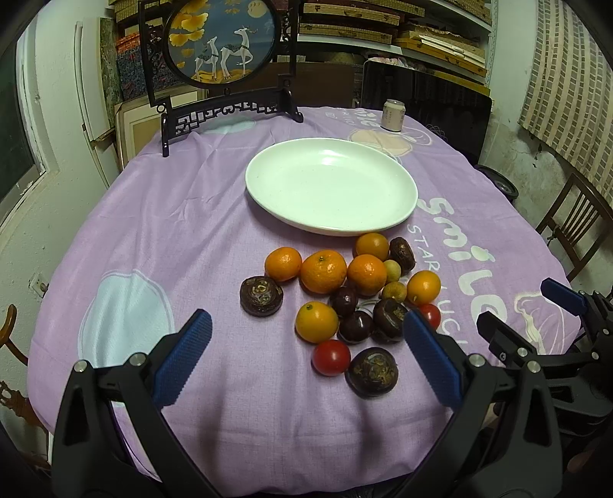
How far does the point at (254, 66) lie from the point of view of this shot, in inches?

roughly 18.9in

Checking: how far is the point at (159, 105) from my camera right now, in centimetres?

roughly 42.2cm

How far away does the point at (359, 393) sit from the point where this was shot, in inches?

roughly 6.3in

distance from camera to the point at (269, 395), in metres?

roughly 0.157m

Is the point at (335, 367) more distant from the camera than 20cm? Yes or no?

no

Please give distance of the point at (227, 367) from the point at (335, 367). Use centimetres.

roughly 9.0cm

